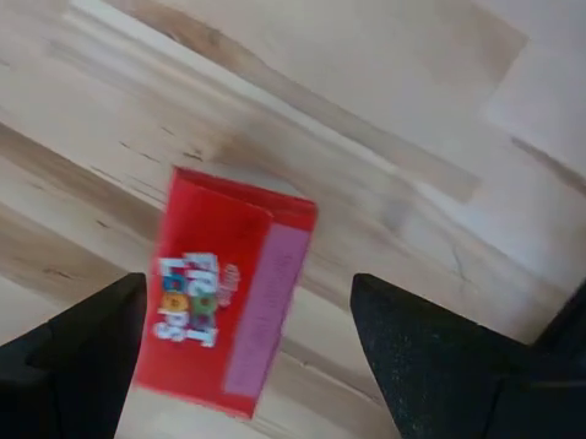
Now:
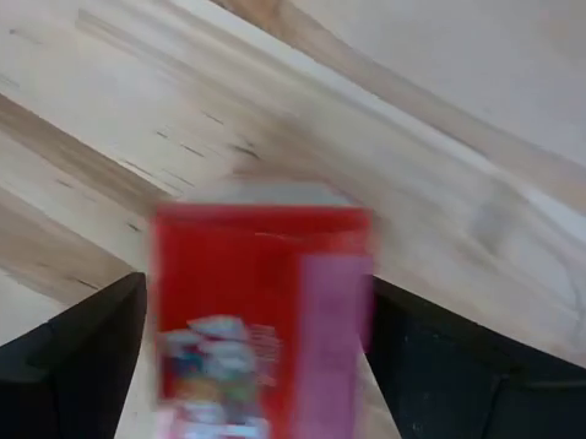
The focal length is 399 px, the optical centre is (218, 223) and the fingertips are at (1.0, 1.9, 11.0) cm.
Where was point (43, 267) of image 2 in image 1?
[19, 261]
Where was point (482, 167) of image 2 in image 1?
[385, 168]
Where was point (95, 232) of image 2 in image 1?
[67, 229]
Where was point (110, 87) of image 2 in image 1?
[78, 105]
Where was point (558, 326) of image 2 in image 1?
[447, 289]
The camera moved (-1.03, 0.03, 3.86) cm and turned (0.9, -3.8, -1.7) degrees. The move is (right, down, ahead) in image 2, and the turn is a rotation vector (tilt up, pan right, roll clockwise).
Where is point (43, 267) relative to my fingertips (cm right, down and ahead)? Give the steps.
In image 1: (19, 261)
Lens distortion: small
With the camera's turn undone = (19, 261) rotated by (-0.9, 3.8, 1.7) degrees = (50, 261)
Parallax in x = 50 - 43 = 7 px, too small to triangulate
Depth by eye ≈ 22.2 cm
Right of the camera = (x - centre x) · depth / focal length = (43 - 218) · 22.2 / 399 = -9.7 cm
Down from the camera = (y - centre y) · depth / focal length = (267 - 223) · 22.2 / 399 = 2.4 cm
Offset = (right, down, depth) - fingertips = (-9.7, 2.4, 22.2) - (1.0, 1.9, 11.0) = (-10.7, 0.5, 11.2) cm
Would closing now pinch that exact spot? no
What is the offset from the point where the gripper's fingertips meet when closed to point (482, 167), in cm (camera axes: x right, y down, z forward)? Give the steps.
In image 1: (385, 168)
Lens distortion: small
With the camera's turn undone = (385, 168) rotated by (-0.9, 3.8, 1.7) degrees = (418, 178)
Parallax in x = 418 - 482 = -64 px
Pixels from centre = 418 - 218 = 200 px
Depth = (focal length · move right - pixels from centre · move ahead) / parallax = (399 · (-1.03) - 200 · 3.86) / (-64) = (-410.97 - 772) / (-64) = -1182.97 / (-64) = 18.5 cm
Right of the camera ≈ 12.5 cm
Down from the camera ≈ -2.6 cm
Offset = (right, down, depth) - fingertips = (12.5, -2.6, 18.5) - (1.0, 1.9, 11.0) = (11.5, -4.5, 7.5) cm
Would closing now pinch that exact spot? no
